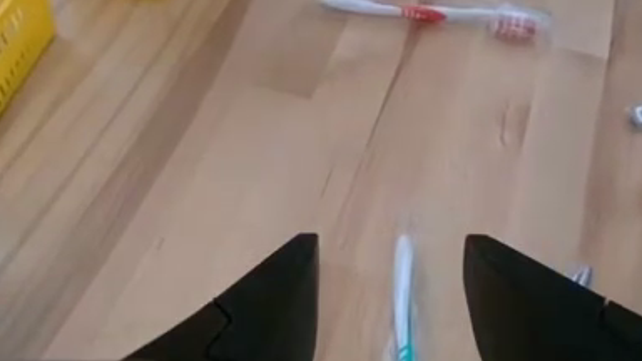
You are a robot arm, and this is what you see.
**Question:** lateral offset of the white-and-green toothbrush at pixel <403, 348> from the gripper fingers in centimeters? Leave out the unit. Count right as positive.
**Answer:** 1.8

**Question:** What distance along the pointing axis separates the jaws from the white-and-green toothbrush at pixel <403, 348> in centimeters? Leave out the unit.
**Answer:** 12.6

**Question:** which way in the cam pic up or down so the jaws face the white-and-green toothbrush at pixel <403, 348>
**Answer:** down

